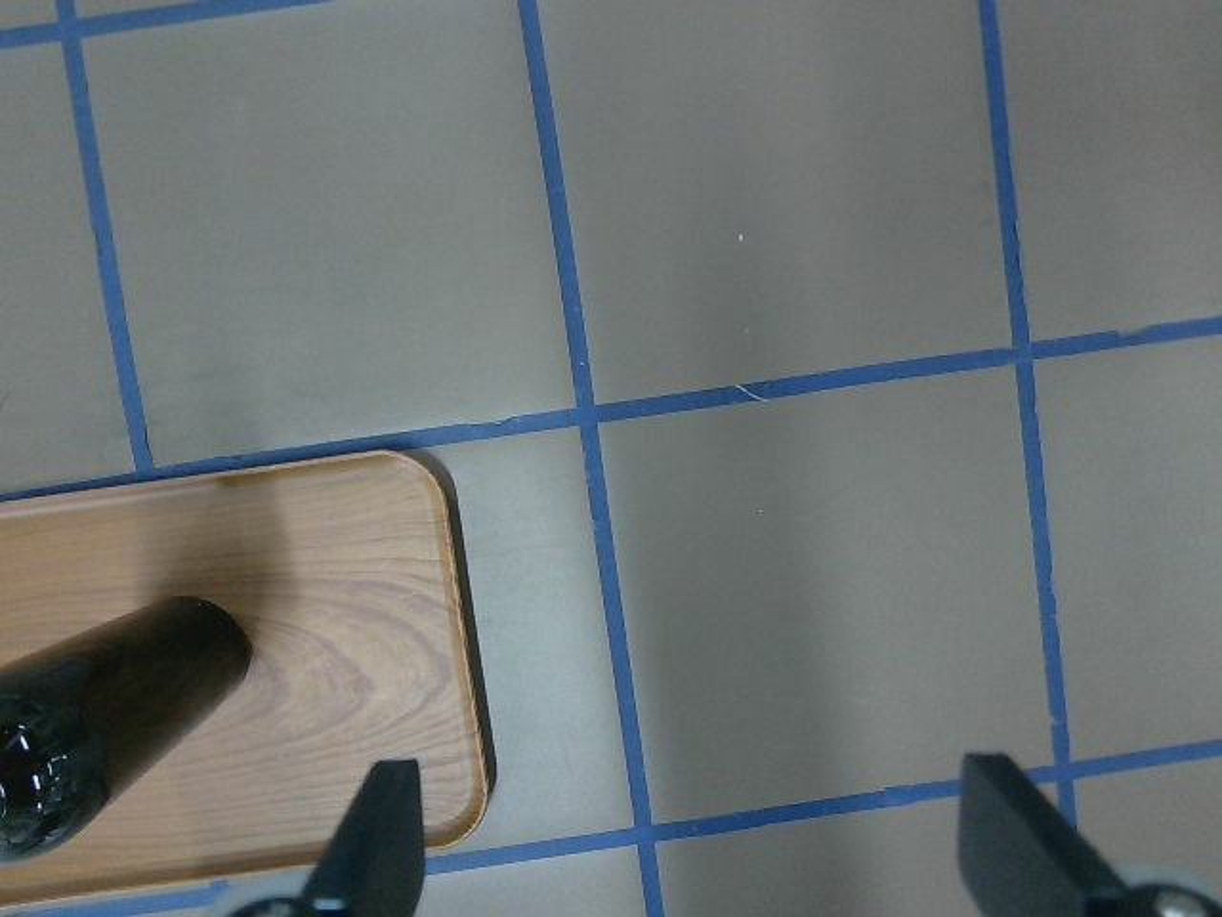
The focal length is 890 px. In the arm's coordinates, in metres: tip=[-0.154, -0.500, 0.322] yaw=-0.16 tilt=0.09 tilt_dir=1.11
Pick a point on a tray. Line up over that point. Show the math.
Tray: pixel (329, 554)
Where the gripper would land: (627, 552)
Offset right in the picture ≈ -0.164 m
Offset up in the picture ≈ 0.002 m
Picture right, in the arm's axes = (cos(yaw), sin(yaw)) = (cos(-0.16), sin(-0.16)) = (0.987, -0.159)
Picture up, in the arm's axes = (-sin(yaw), cos(yaw)) = (0.159, 0.987)
Move = offset right × picture right + offset up × picture up = -0.164 × (0.987, -0.159) + 0.002 × (0.159, 0.987) = (-0.162, 0.028) m
Goal = tip + move = (-0.154, -0.500) + (-0.162, 0.028) = (-0.316, -0.472) m
Length of the move = √((-0.162)² + 0.028²) = 0.164 m
Already lined up (within 0.02 m)? 0.164 ≥ 0.02, so no
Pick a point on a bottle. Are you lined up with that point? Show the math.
Bottle: pixel (100, 702)
Where the gripper would land: (627, 552)
Offset right in the picture ≈ -0.212 m
Offset up in the picture ≈ -0.036 m
Picture right, in the arm's axes = (cos(yaw), sin(yaw)) = (cos(-0.16), sin(-0.16)) = (0.987, -0.159)
Picture up, in the arm's axes = (-sin(yaw), cos(yaw)) = (0.159, 0.987)
Move = offset right × picture right + offset up × picture up = -0.212 × (0.987, -0.159) + (-0.036) × (0.159, 0.987) = (-0.215, -0.002) m
Goal = tip + move = (-0.154, -0.500) + (-0.215, -0.002) = (-0.369, -0.502) m
Length of the move = √((-0.215)² + (-0.002)²) = 0.215 m
Lined up (within 0.02 m)? 0.215 ≥ 0.02, so no
